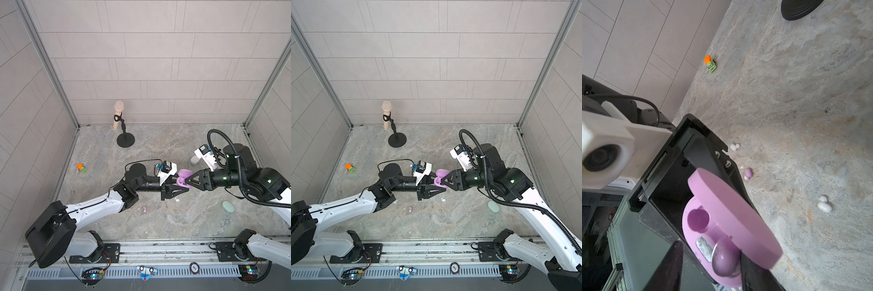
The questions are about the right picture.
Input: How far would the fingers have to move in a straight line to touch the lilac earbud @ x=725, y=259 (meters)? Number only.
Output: 0.011
